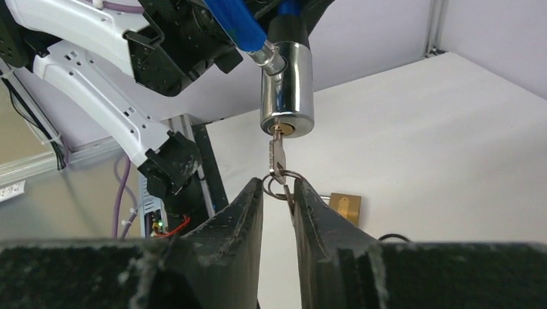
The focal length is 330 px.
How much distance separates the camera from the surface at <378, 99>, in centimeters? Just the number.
76.1

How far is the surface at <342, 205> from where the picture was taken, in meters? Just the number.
0.532

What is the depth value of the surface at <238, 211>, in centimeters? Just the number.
10.3

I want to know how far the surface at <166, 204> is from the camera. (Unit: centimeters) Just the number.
54.5

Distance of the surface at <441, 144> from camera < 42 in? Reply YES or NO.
YES

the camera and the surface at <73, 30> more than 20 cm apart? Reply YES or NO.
YES

